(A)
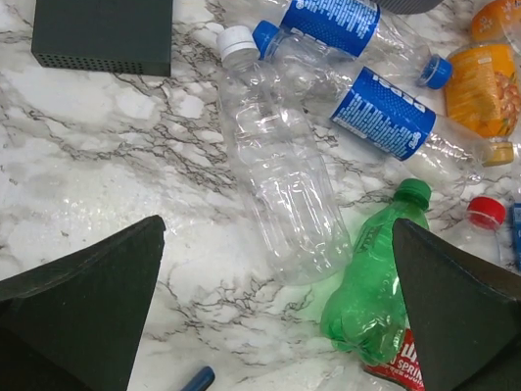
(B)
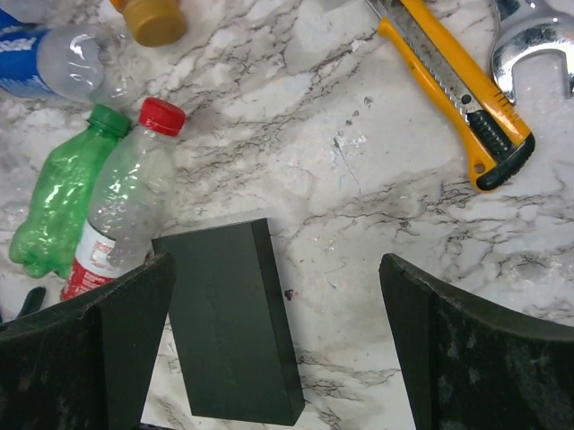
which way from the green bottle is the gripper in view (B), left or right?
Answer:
right
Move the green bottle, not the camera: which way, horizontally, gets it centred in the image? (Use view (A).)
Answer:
left
